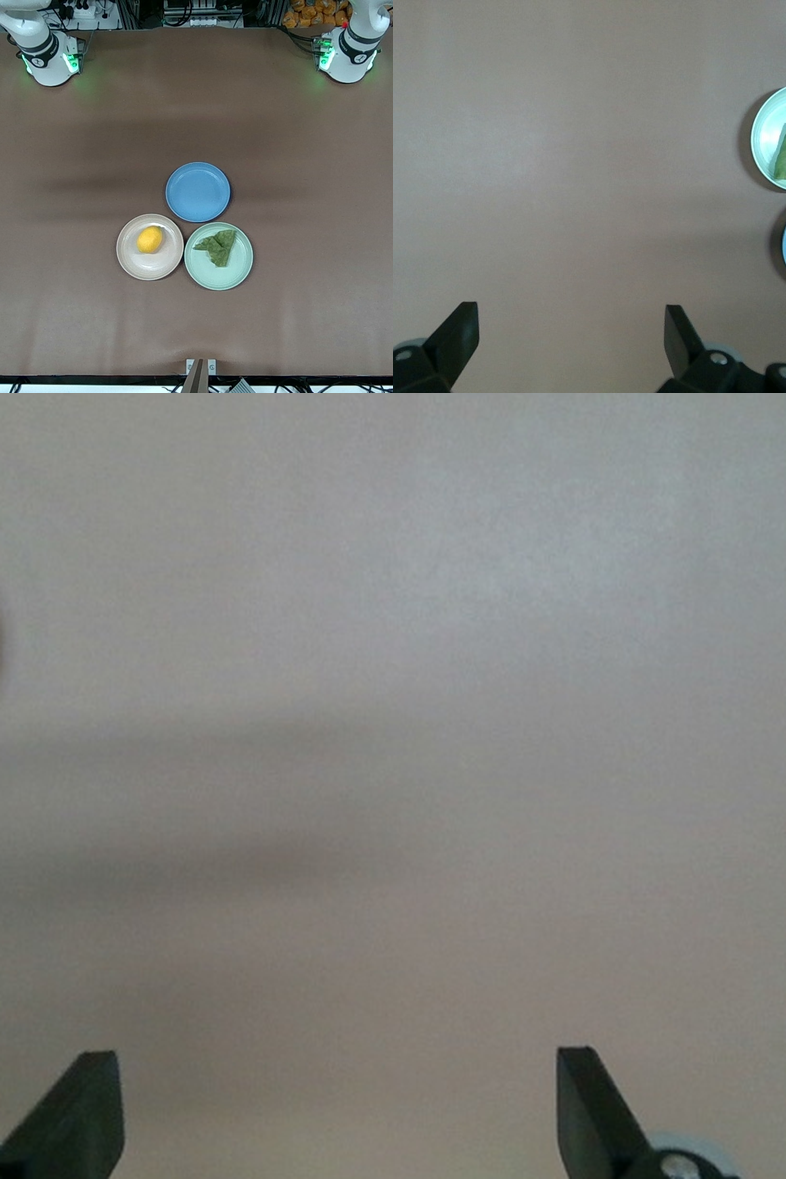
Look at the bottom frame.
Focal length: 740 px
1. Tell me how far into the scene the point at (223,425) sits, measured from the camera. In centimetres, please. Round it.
~53 centimetres
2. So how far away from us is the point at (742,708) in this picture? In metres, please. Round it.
~0.57 metres
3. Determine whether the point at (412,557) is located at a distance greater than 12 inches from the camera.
yes
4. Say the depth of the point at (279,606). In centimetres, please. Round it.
~56 centimetres
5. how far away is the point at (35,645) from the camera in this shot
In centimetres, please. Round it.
~56 centimetres
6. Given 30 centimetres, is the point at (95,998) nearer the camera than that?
no
